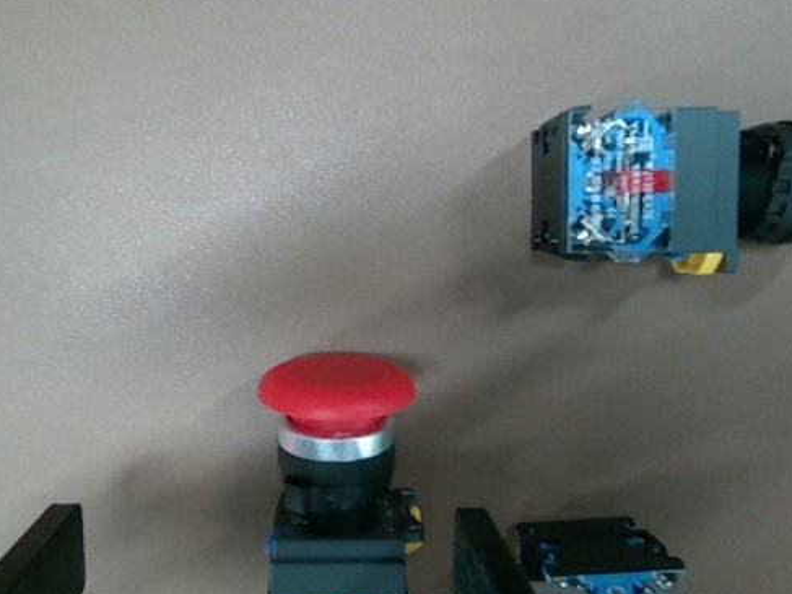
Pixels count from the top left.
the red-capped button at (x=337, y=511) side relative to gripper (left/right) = right
